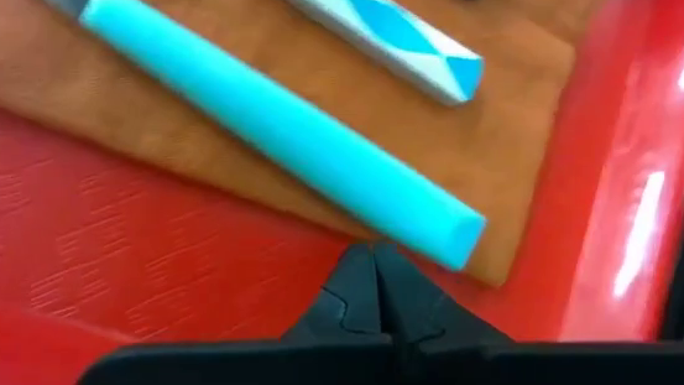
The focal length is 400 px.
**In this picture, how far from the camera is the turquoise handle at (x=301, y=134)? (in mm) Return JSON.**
{"value_mm": 104}

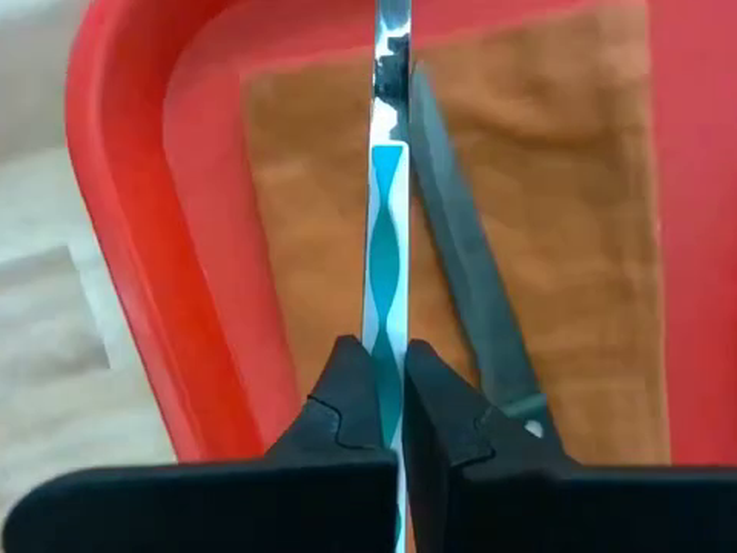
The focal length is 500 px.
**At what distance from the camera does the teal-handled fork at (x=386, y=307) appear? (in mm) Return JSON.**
{"value_mm": 96}

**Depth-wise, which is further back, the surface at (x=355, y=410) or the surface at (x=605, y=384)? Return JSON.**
{"value": "surface at (x=605, y=384)"}

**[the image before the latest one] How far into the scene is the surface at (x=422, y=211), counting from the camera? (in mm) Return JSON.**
{"value_mm": 114}

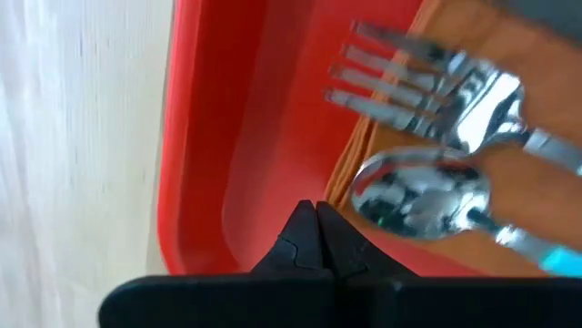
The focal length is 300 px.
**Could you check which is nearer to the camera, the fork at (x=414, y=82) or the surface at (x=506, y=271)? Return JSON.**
{"value": "fork at (x=414, y=82)"}

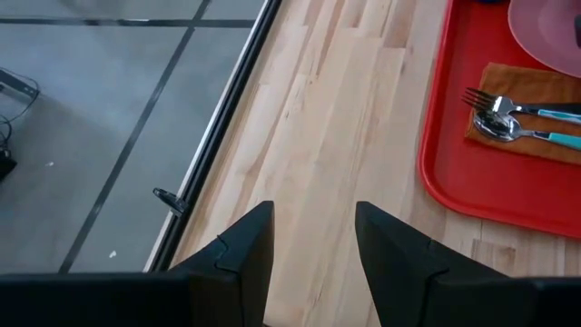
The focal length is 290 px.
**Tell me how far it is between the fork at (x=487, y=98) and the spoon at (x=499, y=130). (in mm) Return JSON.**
{"value_mm": 50}

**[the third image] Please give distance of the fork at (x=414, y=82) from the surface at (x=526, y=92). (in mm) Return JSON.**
{"value_mm": 36}

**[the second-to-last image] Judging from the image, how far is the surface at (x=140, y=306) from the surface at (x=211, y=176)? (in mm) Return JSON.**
{"value_mm": 96}

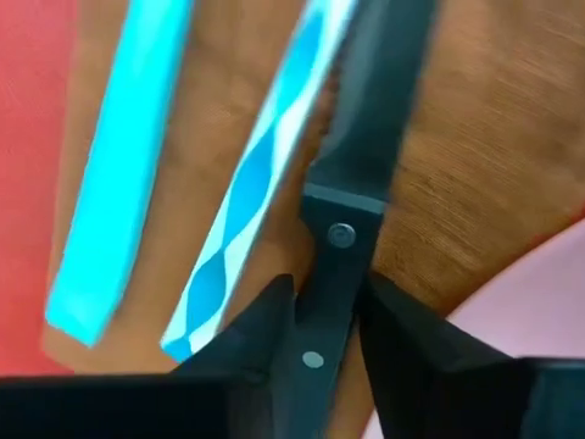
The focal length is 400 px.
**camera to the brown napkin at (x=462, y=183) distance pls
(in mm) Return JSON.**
{"value_mm": 81}

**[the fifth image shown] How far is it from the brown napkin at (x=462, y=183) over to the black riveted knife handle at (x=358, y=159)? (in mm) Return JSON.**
{"value_mm": 22}

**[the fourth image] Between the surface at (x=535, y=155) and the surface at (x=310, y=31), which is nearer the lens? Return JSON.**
{"value": "surface at (x=535, y=155)"}

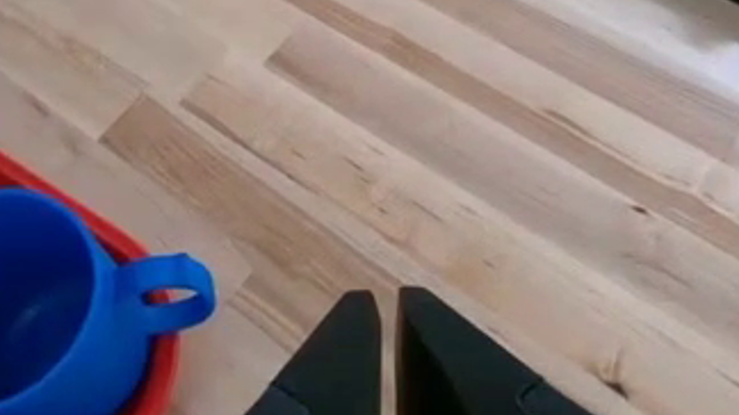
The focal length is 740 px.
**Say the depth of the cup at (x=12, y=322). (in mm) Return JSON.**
{"value_mm": 333}

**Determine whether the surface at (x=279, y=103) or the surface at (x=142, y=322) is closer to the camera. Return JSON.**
{"value": "surface at (x=142, y=322)"}

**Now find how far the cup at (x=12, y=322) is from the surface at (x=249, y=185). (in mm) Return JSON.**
{"value_mm": 131}

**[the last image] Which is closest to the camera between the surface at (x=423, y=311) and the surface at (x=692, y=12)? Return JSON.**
{"value": "surface at (x=423, y=311)"}

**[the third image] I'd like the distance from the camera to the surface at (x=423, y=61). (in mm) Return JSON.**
{"value_mm": 97}

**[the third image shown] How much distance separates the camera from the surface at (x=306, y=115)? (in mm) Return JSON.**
{"value_mm": 116}

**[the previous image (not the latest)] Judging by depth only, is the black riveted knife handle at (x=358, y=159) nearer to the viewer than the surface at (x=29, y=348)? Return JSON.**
{"value": true}

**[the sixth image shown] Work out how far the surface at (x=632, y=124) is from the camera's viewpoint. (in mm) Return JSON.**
{"value_mm": 391}

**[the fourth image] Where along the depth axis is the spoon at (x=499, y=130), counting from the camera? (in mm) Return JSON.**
{"value_mm": 379}

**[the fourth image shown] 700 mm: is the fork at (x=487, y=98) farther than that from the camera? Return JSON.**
{"value": false}

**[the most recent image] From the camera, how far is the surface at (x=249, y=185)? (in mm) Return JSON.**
{"value_mm": 378}

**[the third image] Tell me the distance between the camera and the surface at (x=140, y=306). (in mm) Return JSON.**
{"value_mm": 35}

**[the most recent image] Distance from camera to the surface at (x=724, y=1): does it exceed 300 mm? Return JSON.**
{"value": true}

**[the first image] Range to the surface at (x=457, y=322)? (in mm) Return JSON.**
{"value_mm": 63}

